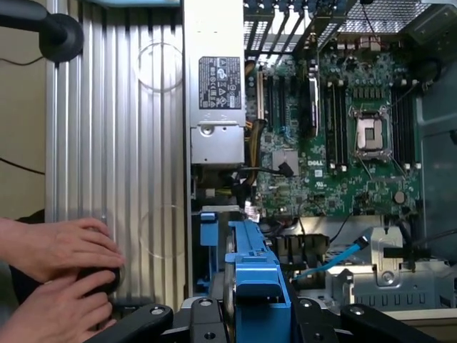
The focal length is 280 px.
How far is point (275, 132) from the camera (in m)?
0.488
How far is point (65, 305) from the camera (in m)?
0.373
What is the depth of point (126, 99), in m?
0.498
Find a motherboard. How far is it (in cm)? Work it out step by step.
Position in the image: (350, 150)
Edge pixels: (327, 51), (340, 216)
Apparent size = √((340 − 327)² + (216 − 51)²) = 166 px
Real size ≈ 29.4 cm
Distance from the camera = focal length × real size ÷ apparent size = 280 × 29.4 ÷ 166 = 49.6 cm
